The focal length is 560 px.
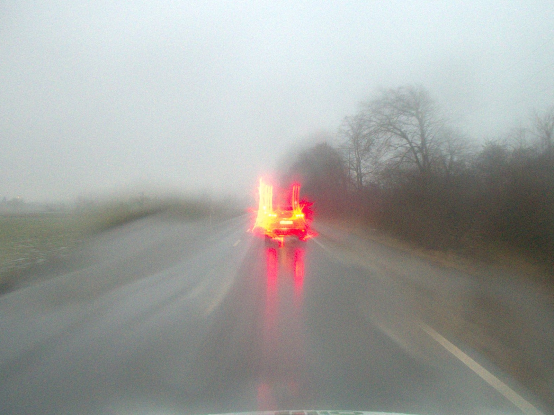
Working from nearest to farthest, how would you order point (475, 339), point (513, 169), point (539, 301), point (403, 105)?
point (475, 339) < point (539, 301) < point (513, 169) < point (403, 105)

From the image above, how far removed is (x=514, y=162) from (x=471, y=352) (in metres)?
12.1

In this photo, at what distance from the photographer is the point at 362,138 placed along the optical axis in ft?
137

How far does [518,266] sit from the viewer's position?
15.1 metres

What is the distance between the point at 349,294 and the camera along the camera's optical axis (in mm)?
9664

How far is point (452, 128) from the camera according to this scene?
36.7 meters

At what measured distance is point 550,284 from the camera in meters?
12.2

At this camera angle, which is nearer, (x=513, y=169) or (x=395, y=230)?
(x=513, y=169)

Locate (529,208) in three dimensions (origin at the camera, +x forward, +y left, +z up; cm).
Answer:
(1545, -707, -2)

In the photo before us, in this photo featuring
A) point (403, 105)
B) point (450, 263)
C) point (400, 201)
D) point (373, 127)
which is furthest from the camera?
point (373, 127)

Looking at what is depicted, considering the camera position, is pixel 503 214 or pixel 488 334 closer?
pixel 488 334

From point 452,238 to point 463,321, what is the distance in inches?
560

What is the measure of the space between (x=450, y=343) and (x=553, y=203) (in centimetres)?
1028

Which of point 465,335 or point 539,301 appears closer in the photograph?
point 465,335

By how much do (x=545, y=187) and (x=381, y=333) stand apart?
11770 mm

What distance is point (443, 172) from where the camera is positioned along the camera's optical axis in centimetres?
2253

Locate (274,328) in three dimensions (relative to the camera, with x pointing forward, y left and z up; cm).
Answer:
(705, 3, -145)

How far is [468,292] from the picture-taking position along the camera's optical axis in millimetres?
11524

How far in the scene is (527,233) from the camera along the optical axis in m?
15.0

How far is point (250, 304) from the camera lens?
8648 mm

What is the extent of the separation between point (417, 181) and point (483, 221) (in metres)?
9.33

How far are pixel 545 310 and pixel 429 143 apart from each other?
3153 centimetres

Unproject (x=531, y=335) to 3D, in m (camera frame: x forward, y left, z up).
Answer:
(7.63, -3.50, -1.68)
